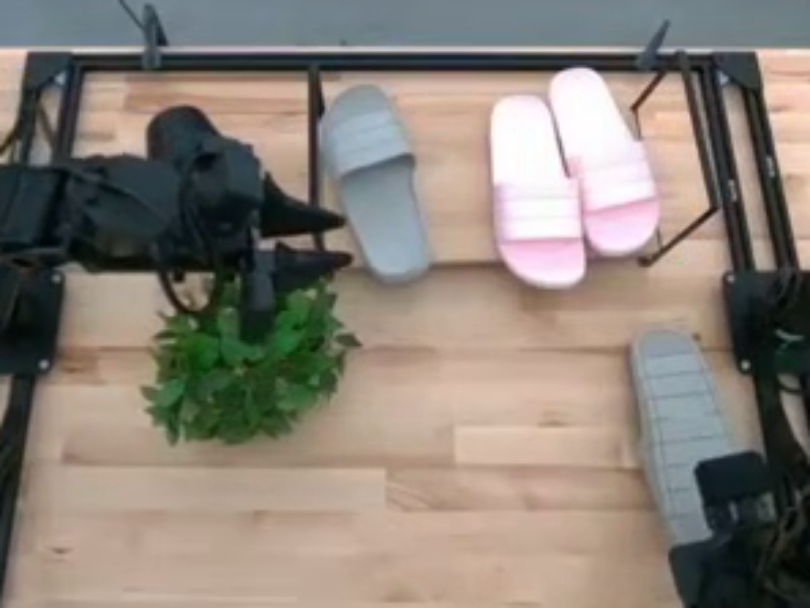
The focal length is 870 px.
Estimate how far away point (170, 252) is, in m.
0.673
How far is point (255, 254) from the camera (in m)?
0.674
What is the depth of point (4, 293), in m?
0.912
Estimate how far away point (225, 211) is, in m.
0.654
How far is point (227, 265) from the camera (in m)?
0.692
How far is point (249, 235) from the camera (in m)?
0.696
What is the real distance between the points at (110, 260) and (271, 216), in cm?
14.1
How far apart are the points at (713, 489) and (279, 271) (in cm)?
45.3
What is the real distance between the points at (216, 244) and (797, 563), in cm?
48.7
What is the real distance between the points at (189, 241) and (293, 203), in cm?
10.1
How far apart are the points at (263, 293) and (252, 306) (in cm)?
1.3
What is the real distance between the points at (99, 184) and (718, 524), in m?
0.631
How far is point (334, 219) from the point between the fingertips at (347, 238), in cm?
2.2
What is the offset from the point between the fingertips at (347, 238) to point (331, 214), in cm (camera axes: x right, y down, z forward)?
-1.4, -2.1, 0.6
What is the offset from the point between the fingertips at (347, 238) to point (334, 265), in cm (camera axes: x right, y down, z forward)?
-1.0, 2.1, -2.3
